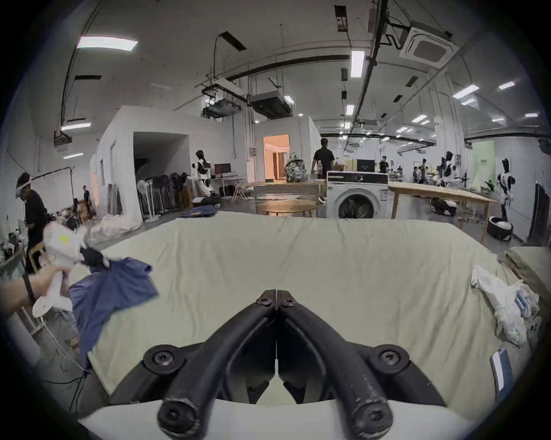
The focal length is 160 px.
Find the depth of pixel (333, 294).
About 14.4 inches.

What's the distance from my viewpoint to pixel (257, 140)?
About 247.3 inches.

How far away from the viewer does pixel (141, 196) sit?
About 137.0 inches.

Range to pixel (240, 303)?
About 14.1 inches.

